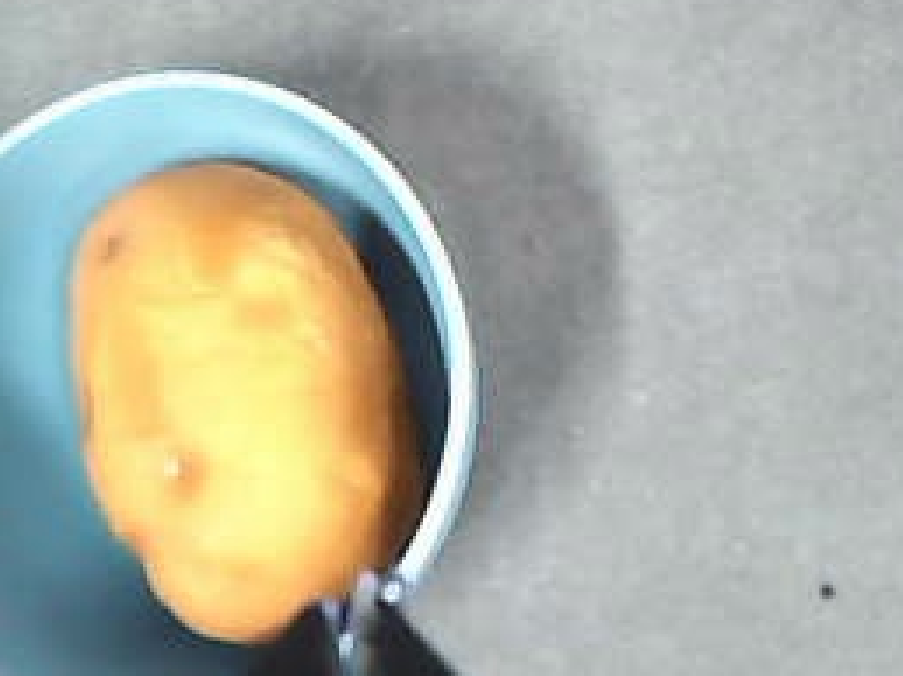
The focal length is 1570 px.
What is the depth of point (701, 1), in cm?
31.6
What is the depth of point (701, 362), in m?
0.305
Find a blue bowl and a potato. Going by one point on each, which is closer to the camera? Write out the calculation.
Blue bowl: at (1, 551), depth ~ 30.8 cm
Potato: at (250, 443), depth ~ 27.0 cm
Comparison: 27.0 < 30.8
Closer: potato
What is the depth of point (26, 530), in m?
0.314
